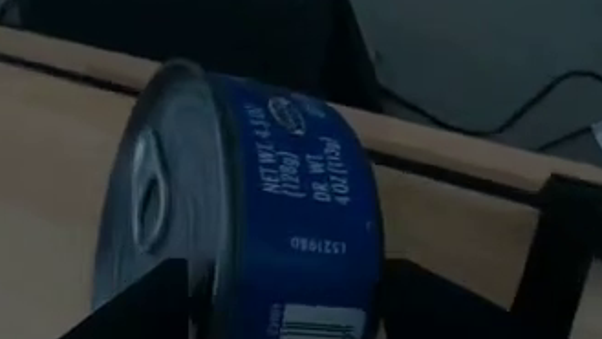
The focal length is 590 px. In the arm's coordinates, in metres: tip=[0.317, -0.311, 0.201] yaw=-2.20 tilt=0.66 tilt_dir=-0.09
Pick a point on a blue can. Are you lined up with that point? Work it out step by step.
Blue can: pixel (257, 273)
Spot straight below the gripper: (288, 276)
Error right in the picture ≈ 0.000 m
Error up in the picture ≈ 0.000 m
Picture right, in the arm's axes = (cos(yaw), sin(yaw)) = (cos(-2.20), sin(-2.20)) = (-0.589, -0.808)
Picture up, in the arm's axes = (-sin(yaw), cos(yaw)) = (0.808, -0.589)
Move = error right * picture right + error up * picture up = 0.000 * (-0.589, -0.808) + 0.000 * (0.808, -0.589) = (0.000, 0.000) m
Target = tip + move = (0.317, -0.311) + (0.000, 0.000) = (0.317, -0.311) m
Length of the move = sqrt(0.000^2 + 0.000^2) = 0.000 m
Lined up (within 0.02 m)? 0.000 < 0.02, so yes
